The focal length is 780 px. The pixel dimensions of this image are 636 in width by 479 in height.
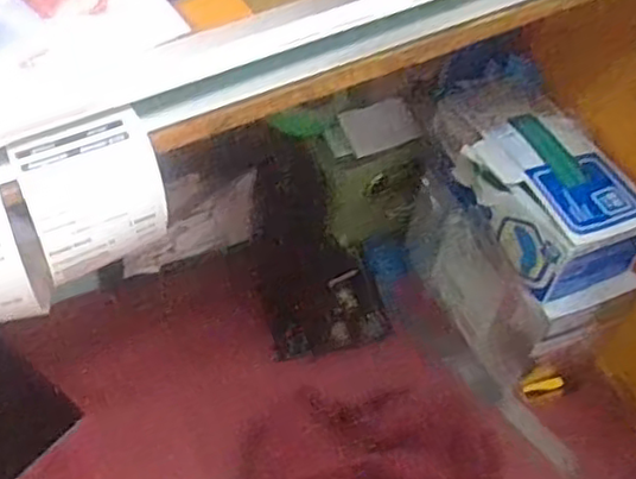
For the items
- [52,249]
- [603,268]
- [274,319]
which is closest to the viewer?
[52,249]

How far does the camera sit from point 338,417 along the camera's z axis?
0.786m

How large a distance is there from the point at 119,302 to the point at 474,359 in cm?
40.2

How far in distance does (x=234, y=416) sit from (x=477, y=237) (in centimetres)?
30.4

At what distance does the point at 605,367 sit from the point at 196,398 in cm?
41.7

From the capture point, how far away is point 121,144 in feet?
1.455

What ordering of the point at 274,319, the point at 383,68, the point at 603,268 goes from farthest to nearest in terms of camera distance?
the point at 274,319 > the point at 603,268 > the point at 383,68

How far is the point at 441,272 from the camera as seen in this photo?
88.7 cm

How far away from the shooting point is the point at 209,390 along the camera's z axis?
801 millimetres

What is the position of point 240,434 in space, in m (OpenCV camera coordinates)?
(-0.080, 0.198, 0.773)

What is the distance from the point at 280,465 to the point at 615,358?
35.0 cm

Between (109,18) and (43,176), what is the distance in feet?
0.460

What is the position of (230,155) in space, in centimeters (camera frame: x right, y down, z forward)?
(-10.0, -9.2, 87.0)

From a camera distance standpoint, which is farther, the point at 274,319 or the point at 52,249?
the point at 274,319

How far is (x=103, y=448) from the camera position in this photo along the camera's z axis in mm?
780

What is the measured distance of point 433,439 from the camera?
795 mm

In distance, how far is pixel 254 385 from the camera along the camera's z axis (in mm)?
797

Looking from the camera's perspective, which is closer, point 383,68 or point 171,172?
point 383,68

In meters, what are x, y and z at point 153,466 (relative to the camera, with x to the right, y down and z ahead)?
(-0.170, 0.235, 0.772)

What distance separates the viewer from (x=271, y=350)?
0.821 m

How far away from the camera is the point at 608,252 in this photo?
73.6cm

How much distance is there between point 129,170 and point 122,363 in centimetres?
42.2

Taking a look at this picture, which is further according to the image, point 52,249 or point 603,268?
point 603,268
